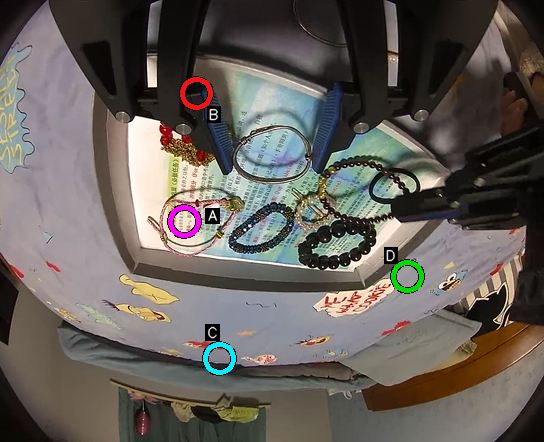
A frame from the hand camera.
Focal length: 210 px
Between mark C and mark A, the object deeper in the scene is mark C.
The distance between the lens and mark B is 2.4 inches.
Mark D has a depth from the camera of 12.6 inches.
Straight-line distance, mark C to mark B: 36.1 inches.
